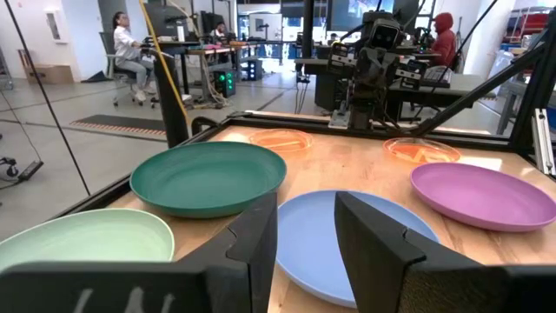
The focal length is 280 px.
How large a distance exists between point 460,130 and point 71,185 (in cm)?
279.7

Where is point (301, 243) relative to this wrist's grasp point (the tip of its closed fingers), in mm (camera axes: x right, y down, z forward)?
(16, 86, 240)

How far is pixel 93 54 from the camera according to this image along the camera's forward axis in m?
5.77

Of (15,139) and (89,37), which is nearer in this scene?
(15,139)

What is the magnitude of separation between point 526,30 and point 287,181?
6177 mm

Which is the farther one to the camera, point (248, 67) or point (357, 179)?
point (248, 67)

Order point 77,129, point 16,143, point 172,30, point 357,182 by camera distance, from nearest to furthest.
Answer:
point 357,182 < point 16,143 < point 77,129 < point 172,30

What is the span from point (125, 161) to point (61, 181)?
547 mm

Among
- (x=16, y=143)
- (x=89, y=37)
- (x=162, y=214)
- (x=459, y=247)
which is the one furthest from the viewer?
(x=89, y=37)

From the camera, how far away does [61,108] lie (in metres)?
4.59

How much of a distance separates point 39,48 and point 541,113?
7411 millimetres

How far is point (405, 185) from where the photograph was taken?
50.1cm

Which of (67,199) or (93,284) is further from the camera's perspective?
(67,199)

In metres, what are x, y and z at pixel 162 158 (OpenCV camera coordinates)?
(-0.222, -0.001, 0.527)

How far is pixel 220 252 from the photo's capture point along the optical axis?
0.06 metres

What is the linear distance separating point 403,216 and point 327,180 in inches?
6.42

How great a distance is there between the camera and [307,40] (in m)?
1.34

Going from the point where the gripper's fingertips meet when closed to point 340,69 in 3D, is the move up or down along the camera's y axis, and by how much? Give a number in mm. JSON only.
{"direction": "up", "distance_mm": 200}

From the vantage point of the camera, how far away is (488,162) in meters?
0.61

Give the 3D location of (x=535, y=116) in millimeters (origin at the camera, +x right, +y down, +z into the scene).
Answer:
(562, -95, 612)

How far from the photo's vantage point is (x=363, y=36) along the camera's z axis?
0.58m

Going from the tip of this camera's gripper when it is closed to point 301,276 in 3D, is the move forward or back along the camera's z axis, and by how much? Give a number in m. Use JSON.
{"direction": "forward", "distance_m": 0.191}

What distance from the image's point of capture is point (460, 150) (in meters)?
0.67

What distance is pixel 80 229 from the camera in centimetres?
35.0

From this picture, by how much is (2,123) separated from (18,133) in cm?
55.2

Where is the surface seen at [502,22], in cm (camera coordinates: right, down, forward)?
(378.9, -234.0, 474.3)

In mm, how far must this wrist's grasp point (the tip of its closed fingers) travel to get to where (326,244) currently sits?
260
